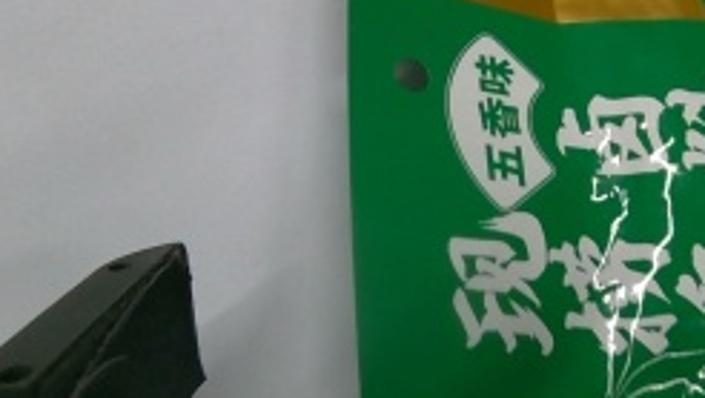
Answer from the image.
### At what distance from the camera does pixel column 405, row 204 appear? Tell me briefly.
Somewhere near 11.9 cm.

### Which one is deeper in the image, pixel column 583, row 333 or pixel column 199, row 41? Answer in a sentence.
Pixel column 199, row 41 is the more distant one.

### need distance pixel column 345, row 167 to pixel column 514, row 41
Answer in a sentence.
It's about 4.8 cm.

